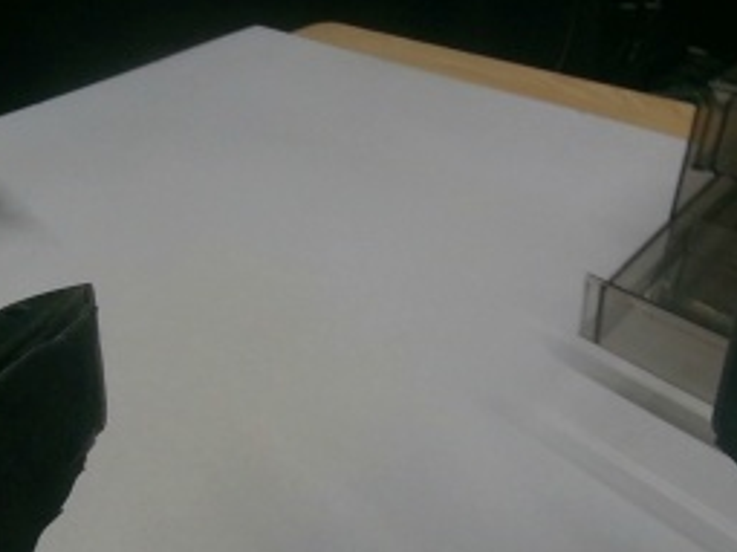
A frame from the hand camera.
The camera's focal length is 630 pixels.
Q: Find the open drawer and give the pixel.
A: x=729, y=267
